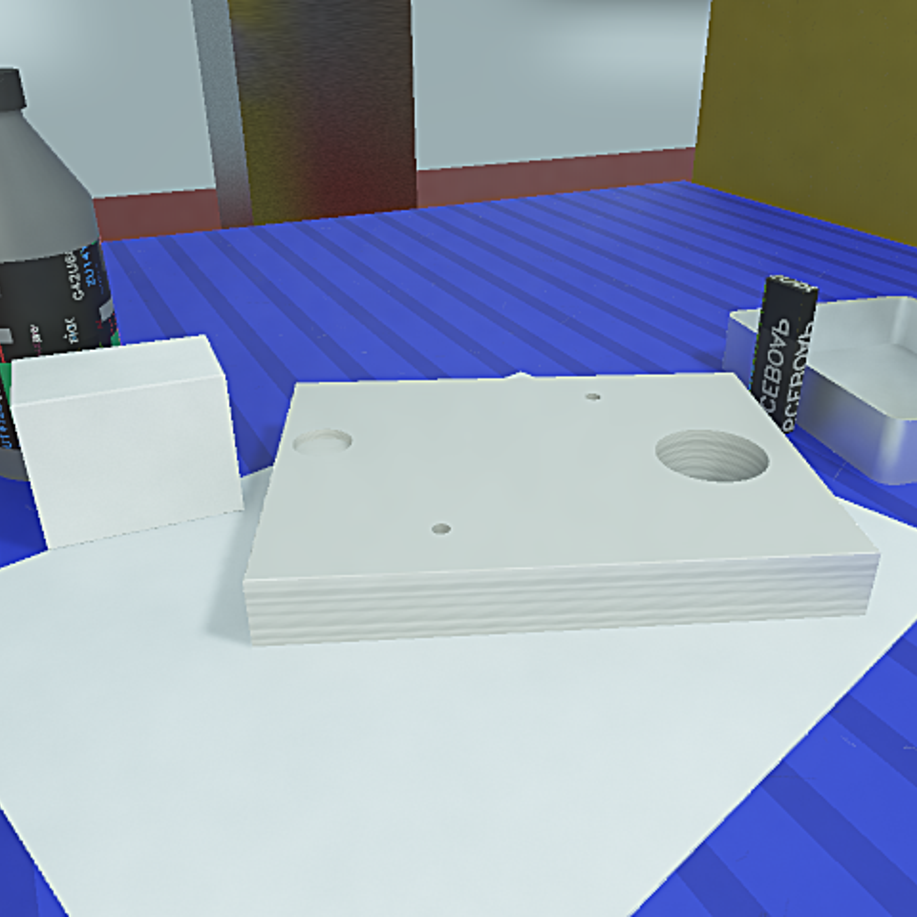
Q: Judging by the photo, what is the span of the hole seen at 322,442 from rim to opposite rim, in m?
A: ~0.023 m
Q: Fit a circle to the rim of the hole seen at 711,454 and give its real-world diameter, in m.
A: ~0.044 m
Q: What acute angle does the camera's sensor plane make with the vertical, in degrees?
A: ~28°
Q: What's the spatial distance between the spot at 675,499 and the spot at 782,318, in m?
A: ~0.135 m
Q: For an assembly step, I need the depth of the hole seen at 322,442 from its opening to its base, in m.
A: ~0.004 m
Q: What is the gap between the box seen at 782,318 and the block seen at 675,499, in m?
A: ~0.012 m
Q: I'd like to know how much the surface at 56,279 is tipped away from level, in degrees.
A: ~90°
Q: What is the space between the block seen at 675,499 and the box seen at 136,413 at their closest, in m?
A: ~0.015 m
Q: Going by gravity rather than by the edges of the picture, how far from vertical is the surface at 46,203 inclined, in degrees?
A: ~30°
